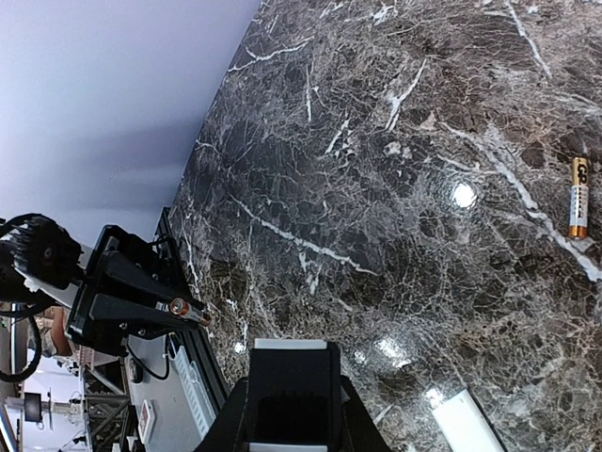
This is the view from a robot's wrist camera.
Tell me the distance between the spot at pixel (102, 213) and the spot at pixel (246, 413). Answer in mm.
~743 mm

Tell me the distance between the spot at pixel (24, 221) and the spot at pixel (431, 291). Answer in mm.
~260 mm

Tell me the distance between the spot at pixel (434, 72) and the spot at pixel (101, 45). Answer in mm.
~608 mm

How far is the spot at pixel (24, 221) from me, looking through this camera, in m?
~0.148 m

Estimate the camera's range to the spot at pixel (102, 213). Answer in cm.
~66.7 cm

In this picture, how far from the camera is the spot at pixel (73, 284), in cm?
~21.2 cm

